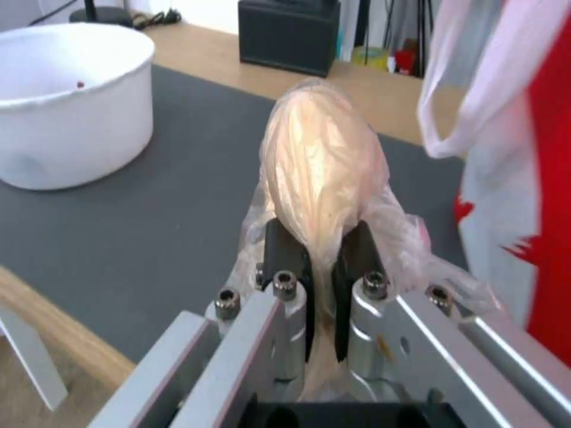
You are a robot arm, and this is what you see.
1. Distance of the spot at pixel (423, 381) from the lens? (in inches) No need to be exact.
It's roughly 3 inches from the lens.
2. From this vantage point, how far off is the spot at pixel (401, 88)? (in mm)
It's 628 millimeters away.
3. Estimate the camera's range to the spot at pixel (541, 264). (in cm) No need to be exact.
15 centimeters or so.
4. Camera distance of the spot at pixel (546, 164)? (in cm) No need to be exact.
Approximately 15 centimeters.
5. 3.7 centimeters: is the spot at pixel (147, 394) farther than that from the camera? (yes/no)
Yes
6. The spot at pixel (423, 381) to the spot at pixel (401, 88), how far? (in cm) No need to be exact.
About 64 centimeters, straight-line.
